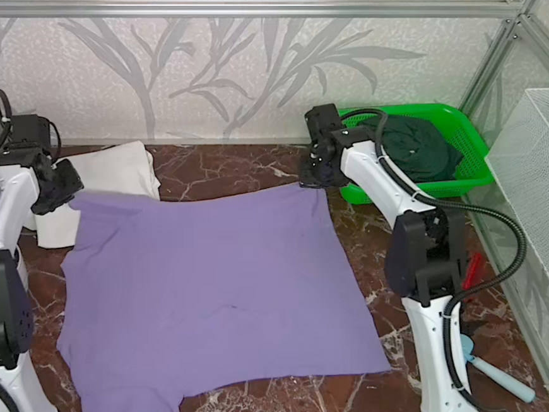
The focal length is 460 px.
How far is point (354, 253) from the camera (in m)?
1.026
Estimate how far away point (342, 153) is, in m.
0.782
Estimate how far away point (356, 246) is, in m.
1.037
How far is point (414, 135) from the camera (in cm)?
117.2
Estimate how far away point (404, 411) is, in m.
0.819
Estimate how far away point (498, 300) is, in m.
0.954
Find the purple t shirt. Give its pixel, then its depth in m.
(159, 308), 0.923 m
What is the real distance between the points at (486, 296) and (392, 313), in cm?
21.1
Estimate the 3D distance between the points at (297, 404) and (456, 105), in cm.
86.1
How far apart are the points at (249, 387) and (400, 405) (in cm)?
26.8
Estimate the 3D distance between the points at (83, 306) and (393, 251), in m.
0.608
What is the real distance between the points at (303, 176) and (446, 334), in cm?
42.4
